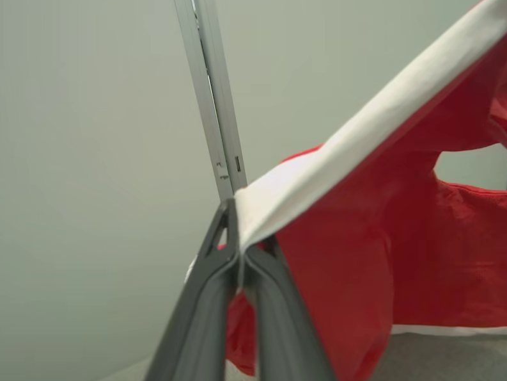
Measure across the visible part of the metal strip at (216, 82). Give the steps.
True span ~ 7.0 cm
Endpoints: (194, 87), (229, 80)
Span in pixels = sqrt((229 - 194)**2 + (87 - 80)**2) = 36 px
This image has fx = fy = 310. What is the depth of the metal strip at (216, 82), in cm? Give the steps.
Depth = focal length * true span / span in pixels = 310 * 7.0 / 36 = 60.3 cm
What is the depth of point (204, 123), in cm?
59.8
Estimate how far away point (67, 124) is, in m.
0.508
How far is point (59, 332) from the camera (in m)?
0.589
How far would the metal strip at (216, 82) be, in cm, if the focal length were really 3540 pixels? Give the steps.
Depth = focal length * true span / span in pixels = 3540 * 7.0 / 36 = 688.3 cm
